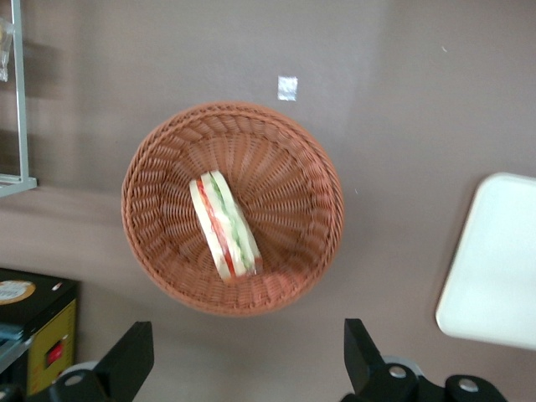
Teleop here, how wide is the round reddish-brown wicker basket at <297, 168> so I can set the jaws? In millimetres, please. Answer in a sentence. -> It measures about 292 millimetres.
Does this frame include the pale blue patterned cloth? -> no
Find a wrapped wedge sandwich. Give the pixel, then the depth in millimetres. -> <224, 226>, 398 millimetres
